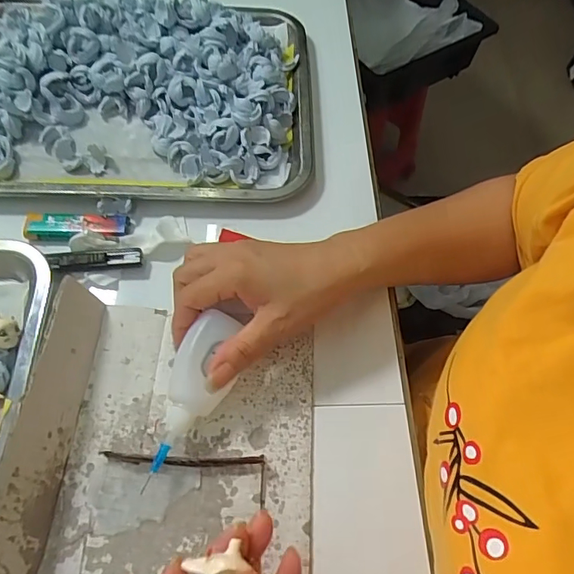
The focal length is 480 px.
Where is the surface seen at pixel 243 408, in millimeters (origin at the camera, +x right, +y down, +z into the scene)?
(-29, 83, 327)

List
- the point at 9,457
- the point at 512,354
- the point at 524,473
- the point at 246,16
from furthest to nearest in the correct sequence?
the point at 246,16, the point at 9,457, the point at 512,354, the point at 524,473

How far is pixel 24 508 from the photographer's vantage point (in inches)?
10.53

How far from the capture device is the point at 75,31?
43.7 centimetres

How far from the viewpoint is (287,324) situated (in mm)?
306

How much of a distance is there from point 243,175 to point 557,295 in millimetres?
284

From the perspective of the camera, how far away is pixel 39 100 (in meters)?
0.442

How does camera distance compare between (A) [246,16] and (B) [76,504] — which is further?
(A) [246,16]

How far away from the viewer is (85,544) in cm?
28.2

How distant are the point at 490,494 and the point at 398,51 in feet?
2.910

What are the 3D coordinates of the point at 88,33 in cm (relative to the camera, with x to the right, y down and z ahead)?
(-18.1, -23.2, 44.0)

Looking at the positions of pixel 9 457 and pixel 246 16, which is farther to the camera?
pixel 246 16

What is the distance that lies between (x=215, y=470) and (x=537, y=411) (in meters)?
0.193

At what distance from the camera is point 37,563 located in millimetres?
273

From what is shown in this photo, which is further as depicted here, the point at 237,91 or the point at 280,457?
the point at 237,91

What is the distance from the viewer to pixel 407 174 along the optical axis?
1598mm

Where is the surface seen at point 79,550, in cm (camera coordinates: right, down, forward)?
(-12.1, 15.4, 28.0)

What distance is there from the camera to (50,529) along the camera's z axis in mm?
285

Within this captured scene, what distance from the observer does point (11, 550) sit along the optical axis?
10.13 inches

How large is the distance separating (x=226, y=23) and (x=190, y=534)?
43.8 centimetres

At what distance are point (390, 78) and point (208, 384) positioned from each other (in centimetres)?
73.9

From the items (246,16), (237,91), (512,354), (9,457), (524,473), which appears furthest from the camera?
(246,16)

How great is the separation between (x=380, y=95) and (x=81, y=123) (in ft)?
2.007
